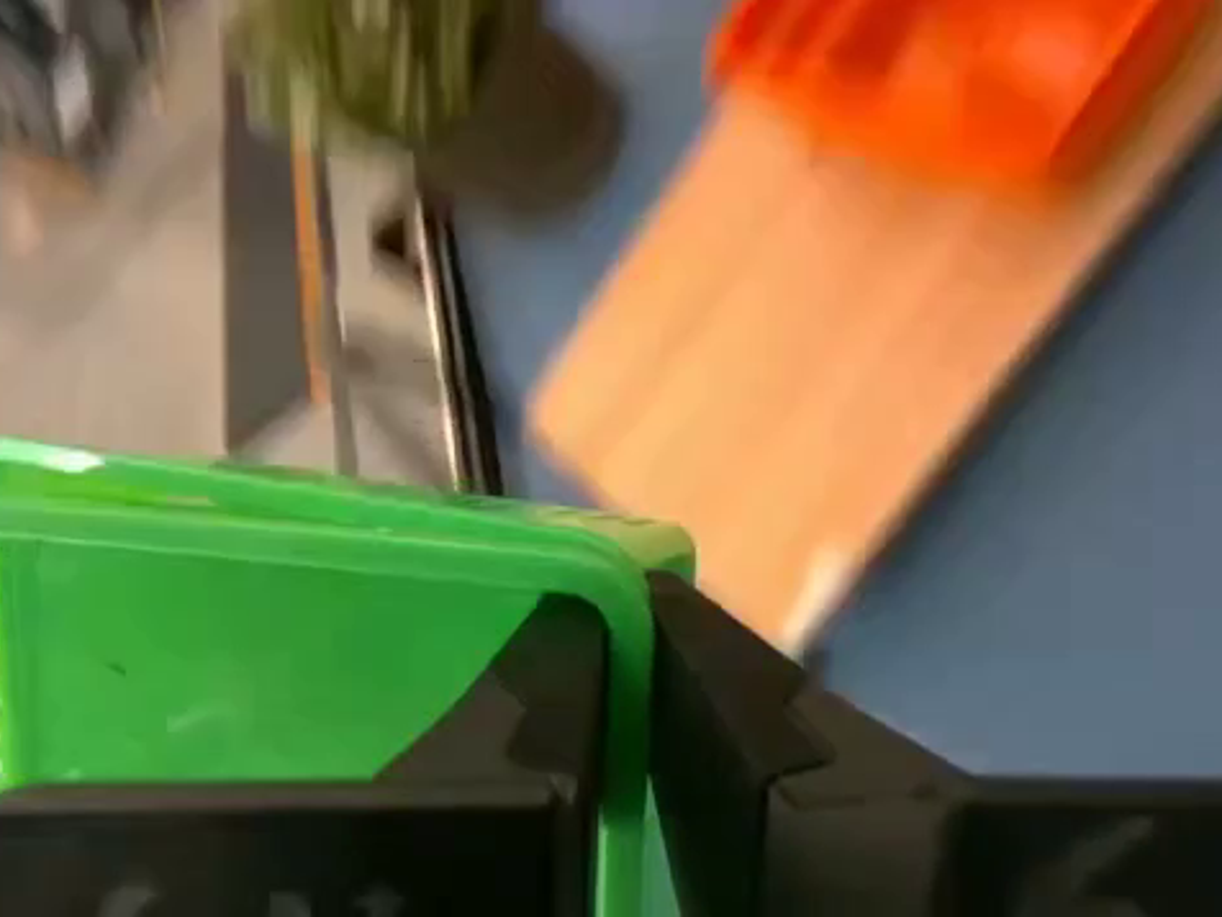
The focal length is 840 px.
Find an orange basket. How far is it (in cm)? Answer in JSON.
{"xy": [984, 86], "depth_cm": 32.2}
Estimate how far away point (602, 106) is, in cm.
50.0
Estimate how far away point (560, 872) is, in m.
0.036
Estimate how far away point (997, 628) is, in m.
0.313
